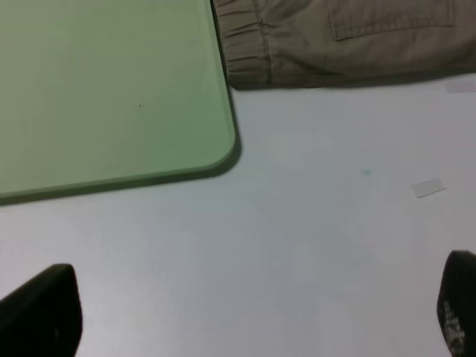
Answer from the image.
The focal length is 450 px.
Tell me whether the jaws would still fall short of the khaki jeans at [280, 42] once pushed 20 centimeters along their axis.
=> yes
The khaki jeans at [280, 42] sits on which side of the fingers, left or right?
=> right
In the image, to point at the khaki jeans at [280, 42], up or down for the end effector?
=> up
